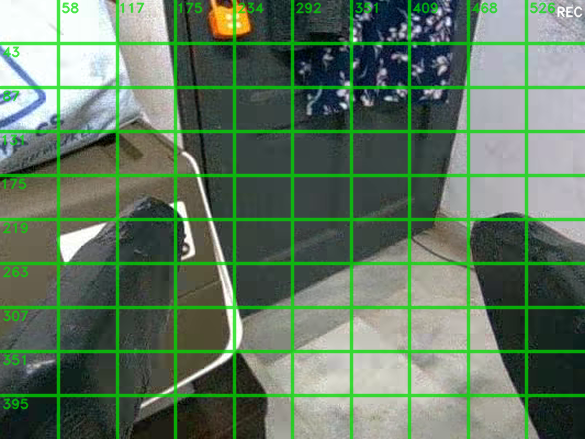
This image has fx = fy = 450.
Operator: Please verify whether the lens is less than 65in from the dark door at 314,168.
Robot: yes
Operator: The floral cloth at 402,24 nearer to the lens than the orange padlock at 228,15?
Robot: no
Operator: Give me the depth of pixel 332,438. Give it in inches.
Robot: 35.4in
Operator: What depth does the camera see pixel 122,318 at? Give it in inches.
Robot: 2.7in
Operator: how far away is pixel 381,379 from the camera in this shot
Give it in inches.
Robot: 39.4in
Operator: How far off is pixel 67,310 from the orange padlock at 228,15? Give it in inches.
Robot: 30.4in
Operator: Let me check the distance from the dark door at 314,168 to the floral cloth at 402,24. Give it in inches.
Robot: 14.3in
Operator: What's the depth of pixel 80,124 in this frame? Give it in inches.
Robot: 15.9in
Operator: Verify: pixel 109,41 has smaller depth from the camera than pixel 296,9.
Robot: yes
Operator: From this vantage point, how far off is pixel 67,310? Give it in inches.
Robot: 2.4in
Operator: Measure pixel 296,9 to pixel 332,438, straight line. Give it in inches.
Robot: 32.3in
